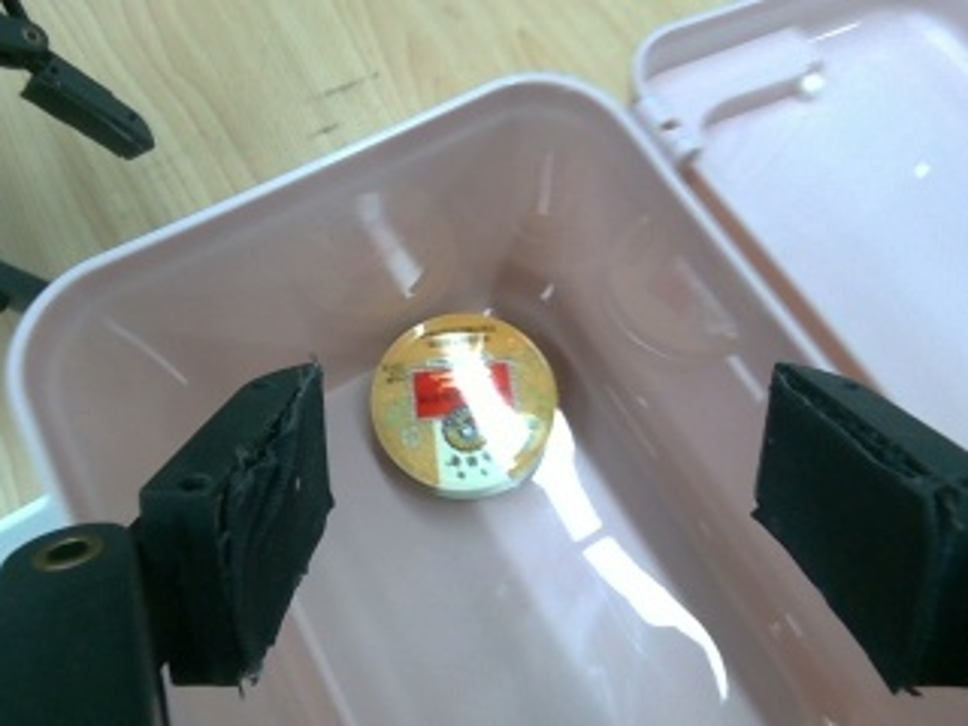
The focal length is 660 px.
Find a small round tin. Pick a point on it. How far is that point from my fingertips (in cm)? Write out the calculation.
Where the fingertips would meet: pixel (540, 400), depth ≈ 11.2 cm
Small round tin: pixel (464, 385), depth ≈ 24.5 cm
Ahead = object depth - fingertip depth = 24.5 - 11.2 = 13.3 cm
Right of the fingertips ≈ -1.8 cm
Down from the fingertips ≈ 0.2 cm
Total distance = √(ahead² + right² + down²) = √(13.3² + (-1.8)² + 0.2²) = 13.4 cm
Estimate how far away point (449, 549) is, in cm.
25.0
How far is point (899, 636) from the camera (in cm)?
7.1
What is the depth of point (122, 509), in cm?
15.1
